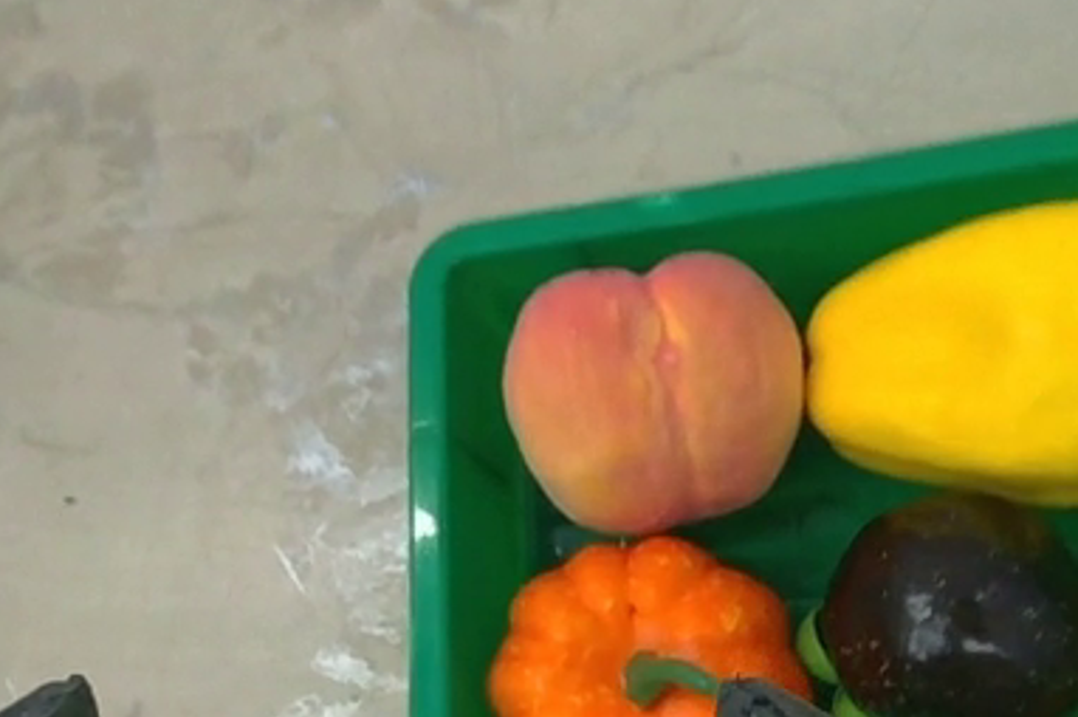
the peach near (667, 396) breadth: 7.6cm.
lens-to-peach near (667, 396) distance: 30.5cm.
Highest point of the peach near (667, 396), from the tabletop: 7.8cm.
